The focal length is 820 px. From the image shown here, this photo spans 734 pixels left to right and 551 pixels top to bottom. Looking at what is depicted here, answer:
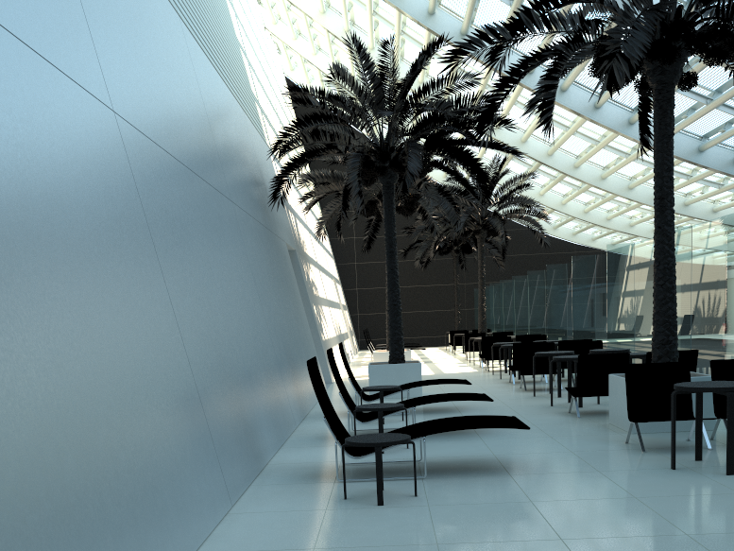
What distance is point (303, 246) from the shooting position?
75.3 ft

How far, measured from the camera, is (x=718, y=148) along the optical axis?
72.1ft

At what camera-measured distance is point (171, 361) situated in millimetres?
6182

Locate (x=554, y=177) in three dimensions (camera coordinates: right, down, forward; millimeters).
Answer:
(6834, -3470, 31262)

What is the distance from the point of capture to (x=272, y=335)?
39.2 feet

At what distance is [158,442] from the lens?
5252 mm

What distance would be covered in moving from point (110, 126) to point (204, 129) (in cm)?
473

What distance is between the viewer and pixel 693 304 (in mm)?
12442

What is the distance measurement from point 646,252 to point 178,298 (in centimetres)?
1008

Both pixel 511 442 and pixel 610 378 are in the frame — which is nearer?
pixel 511 442

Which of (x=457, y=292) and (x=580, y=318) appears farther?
(x=457, y=292)

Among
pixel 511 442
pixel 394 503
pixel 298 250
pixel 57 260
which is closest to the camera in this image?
pixel 57 260

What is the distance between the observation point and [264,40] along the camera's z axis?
3246 centimetres

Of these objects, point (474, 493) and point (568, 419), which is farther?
point (568, 419)

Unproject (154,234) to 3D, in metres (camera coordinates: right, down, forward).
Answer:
(-1.73, -0.32, 6.87)

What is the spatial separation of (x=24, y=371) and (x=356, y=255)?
37204 mm

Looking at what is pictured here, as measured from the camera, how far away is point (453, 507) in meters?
6.26

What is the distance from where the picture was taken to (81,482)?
3.89 meters

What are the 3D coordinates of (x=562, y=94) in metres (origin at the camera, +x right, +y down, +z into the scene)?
(4.94, -4.45, 22.12)

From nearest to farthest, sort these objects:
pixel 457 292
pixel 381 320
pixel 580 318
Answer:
pixel 580 318 → pixel 457 292 → pixel 381 320

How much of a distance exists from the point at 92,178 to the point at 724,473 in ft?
18.8

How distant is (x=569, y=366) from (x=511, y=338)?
1097 cm

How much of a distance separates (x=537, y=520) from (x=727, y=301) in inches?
263
